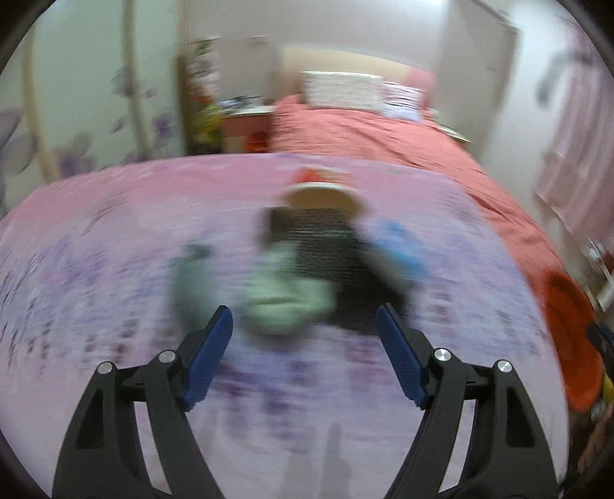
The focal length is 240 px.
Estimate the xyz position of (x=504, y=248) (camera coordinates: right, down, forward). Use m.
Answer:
(0.303, -0.004, 0.265)

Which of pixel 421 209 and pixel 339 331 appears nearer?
pixel 339 331

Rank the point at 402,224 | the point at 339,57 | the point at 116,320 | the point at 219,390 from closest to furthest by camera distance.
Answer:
the point at 219,390 < the point at 116,320 < the point at 402,224 < the point at 339,57

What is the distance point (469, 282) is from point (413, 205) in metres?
0.141

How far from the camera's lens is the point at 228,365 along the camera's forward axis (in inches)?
5.86

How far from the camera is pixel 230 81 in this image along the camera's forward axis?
1.644 metres

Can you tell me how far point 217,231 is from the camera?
0.800 feet

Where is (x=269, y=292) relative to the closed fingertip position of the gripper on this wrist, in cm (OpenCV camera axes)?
(-2.7, -0.4, 4.1)

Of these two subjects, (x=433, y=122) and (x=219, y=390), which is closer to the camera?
(x=219, y=390)

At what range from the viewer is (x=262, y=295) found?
0.561ft

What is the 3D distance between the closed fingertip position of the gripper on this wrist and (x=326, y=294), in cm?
4.1

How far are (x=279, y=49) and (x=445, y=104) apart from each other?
5.898ft

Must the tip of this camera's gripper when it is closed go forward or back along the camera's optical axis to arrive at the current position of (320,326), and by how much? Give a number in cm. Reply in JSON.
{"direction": "forward", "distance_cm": 4.7}

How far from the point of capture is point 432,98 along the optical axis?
72.22 inches

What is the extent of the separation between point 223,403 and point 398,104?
89.90 inches

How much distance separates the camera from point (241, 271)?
0.688 feet

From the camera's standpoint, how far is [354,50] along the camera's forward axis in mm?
1510

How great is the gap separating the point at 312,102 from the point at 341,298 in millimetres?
1877

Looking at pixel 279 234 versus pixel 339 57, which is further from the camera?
pixel 339 57

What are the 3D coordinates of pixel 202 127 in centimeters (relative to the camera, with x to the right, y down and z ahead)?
(-93.0, -111.1, 177.0)

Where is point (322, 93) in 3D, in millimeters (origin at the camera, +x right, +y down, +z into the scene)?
(135, -1260, 1588)

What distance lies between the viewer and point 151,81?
103.8 cm

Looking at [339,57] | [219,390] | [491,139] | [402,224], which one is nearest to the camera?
[219,390]

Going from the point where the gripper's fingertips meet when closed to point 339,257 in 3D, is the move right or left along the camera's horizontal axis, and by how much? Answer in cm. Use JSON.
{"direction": "right", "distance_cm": 2.7}

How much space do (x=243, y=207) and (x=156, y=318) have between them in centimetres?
16.3

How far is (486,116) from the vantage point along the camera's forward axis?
6.230ft

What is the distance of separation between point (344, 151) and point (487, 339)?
105.8 centimetres
